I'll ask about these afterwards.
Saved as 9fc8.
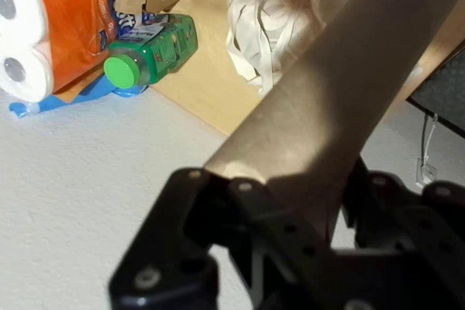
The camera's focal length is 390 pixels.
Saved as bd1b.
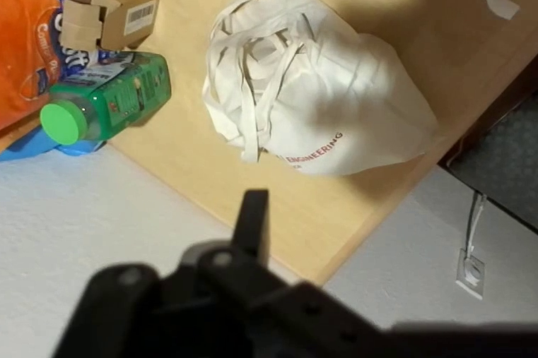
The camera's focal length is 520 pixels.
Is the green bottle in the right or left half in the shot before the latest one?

Left

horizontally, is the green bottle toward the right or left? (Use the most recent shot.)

Left

